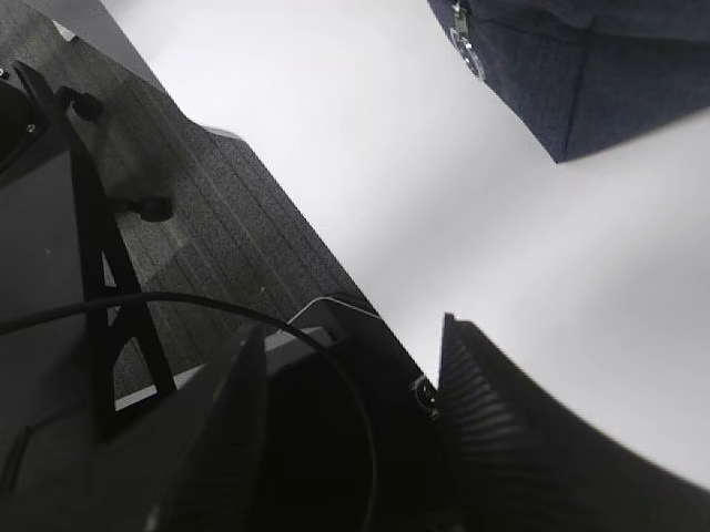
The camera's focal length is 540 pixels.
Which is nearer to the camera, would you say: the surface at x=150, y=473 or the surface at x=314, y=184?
The surface at x=150, y=473.
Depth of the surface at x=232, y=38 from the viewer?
42.2 centimetres.
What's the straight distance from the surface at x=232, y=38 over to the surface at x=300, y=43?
6.1 centimetres.
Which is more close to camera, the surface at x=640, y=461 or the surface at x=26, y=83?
The surface at x=640, y=461.
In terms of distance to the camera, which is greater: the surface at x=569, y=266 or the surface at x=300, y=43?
The surface at x=300, y=43.
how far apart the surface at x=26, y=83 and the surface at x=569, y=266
43.4 centimetres.
